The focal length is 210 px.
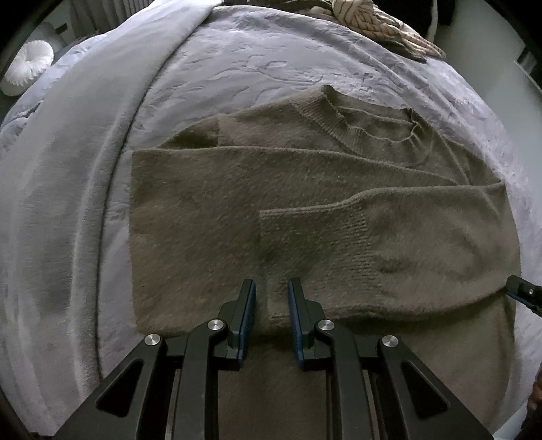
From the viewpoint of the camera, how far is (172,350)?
6.4cm

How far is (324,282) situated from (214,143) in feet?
0.455

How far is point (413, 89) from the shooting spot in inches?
7.91

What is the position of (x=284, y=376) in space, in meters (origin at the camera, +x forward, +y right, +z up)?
(0.107, 0.008, -0.093)

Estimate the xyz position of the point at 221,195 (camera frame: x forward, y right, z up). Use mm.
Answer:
(140, -34, 23)

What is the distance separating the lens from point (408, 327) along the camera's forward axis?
0.376 feet

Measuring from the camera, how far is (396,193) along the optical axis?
0.473 ft

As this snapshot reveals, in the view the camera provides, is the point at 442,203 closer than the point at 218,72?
Yes

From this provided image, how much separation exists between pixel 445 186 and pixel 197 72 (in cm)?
32.0

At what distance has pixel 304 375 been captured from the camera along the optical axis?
10.7cm

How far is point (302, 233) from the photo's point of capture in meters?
0.131

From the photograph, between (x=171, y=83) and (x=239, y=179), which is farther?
(x=171, y=83)

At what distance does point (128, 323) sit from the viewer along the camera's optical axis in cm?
11.6

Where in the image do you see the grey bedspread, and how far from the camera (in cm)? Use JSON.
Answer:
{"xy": [237, 68], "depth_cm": 20.3}

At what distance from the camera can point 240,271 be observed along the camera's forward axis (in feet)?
0.410

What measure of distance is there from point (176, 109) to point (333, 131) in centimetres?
16.2

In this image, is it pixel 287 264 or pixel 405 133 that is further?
pixel 405 133

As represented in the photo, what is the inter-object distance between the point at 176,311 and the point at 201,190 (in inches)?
3.32
